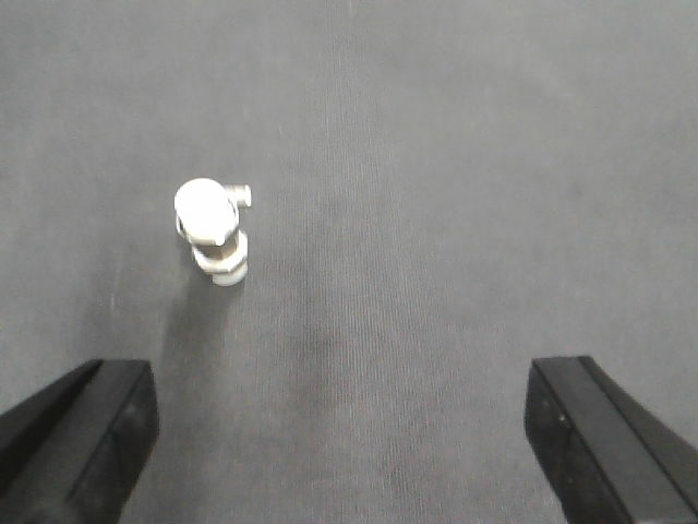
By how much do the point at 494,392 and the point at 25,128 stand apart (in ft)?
1.476

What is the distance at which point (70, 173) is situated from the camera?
18.09 inches

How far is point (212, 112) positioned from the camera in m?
0.500

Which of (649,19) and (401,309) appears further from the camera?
(649,19)

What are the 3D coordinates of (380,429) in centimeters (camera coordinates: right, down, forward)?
(3.0, 13.2, 37.4)

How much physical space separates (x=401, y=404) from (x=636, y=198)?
28.6 cm

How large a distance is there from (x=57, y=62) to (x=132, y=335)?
0.294 m

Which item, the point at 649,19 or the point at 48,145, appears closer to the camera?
the point at 48,145

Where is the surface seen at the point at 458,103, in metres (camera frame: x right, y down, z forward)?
(0.119, -0.132, 0.525)

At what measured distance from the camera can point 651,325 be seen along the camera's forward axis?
1.386ft

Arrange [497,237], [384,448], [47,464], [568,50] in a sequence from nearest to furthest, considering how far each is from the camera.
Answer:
1. [47,464]
2. [384,448]
3. [497,237]
4. [568,50]

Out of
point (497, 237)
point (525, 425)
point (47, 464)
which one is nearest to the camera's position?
point (47, 464)

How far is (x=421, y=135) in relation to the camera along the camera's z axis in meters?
0.503

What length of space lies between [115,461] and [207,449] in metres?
0.293

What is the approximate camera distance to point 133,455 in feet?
0.339

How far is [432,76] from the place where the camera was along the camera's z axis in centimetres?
54.0

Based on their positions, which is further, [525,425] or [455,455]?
[455,455]

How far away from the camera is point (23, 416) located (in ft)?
0.290

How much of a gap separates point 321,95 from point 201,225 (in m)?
0.229

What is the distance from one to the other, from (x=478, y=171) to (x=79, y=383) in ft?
1.415

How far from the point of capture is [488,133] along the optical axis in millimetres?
509

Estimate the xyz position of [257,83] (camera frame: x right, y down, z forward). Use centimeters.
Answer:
(-7.6, -15.0, 52.1)

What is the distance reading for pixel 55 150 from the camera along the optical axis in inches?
18.51
